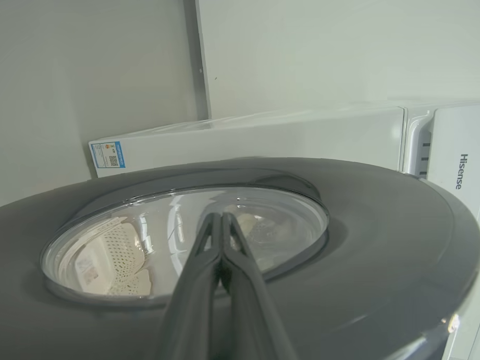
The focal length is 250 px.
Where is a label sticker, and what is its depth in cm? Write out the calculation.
Pixel: (108, 154)
Endpoints: (106, 142), (109, 167)
Apparent span = √((109 - 106)² + (167 - 142)²) = 25 px
Actual span ≈ 6.7 cm
Distance from the camera = focal length × actual span / apparent span = 250 × 6.7 / 25 = 67.0 cm
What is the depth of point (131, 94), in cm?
82.1
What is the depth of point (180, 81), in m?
1.06
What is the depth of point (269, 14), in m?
0.90
